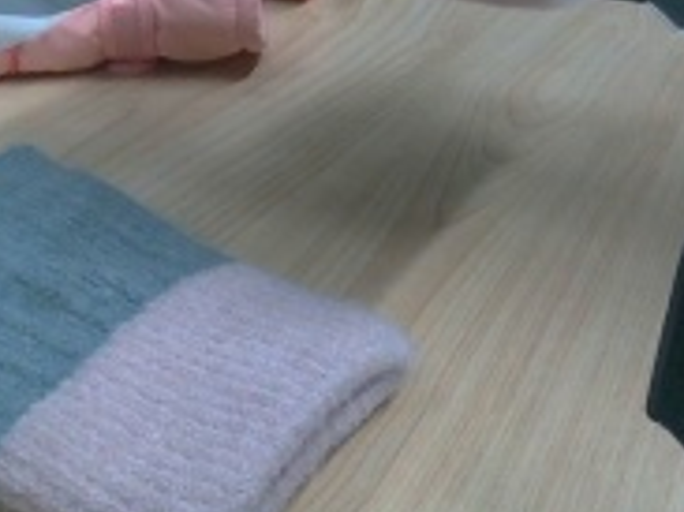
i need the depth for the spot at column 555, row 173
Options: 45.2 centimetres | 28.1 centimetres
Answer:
28.1 centimetres
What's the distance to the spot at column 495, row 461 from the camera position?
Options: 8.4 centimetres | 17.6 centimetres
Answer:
17.6 centimetres
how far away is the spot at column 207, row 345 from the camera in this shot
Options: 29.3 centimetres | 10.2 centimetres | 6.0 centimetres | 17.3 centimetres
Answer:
17.3 centimetres
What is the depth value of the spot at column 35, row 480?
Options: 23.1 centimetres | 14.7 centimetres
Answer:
14.7 centimetres
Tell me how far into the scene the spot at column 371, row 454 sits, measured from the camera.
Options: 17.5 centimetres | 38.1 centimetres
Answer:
17.5 centimetres
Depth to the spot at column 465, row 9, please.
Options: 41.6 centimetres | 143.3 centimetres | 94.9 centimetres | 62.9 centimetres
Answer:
41.6 centimetres
